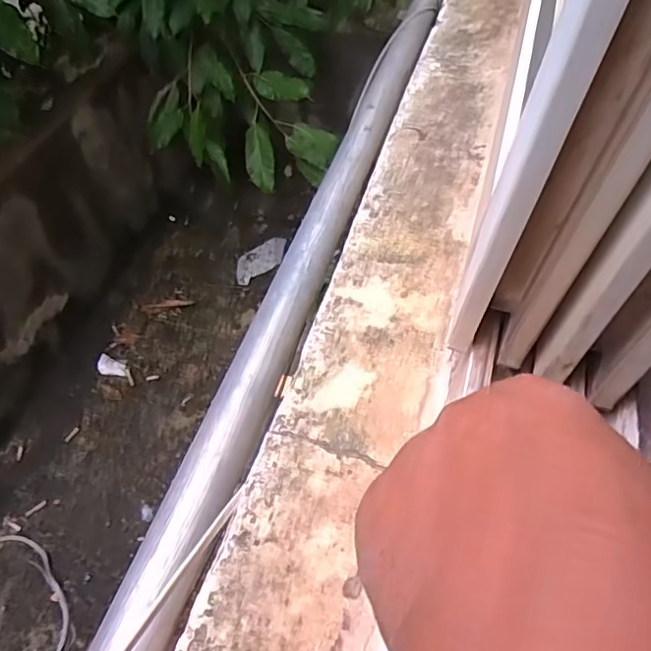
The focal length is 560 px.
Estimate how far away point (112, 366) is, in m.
1.432
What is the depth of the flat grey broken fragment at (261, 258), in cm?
173.8
